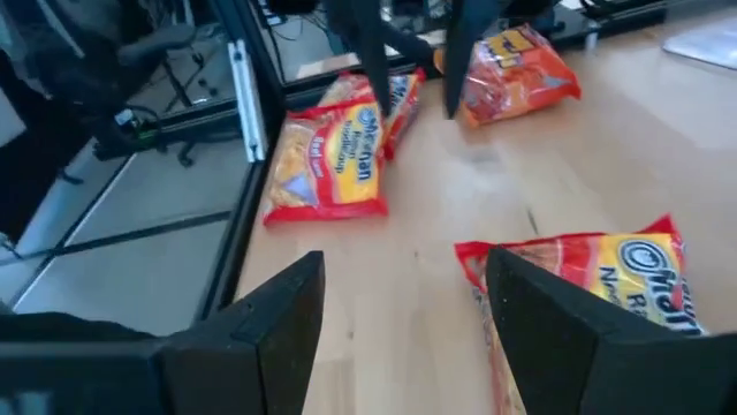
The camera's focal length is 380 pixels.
finger alignment to the orange Maruchan packet at pixel column 521, row 78 (inches) ... right 5.5, then up 1.8
the orange Maruchan packet at pixel column 521, row 78 depth estimate (inches) ... 14.4
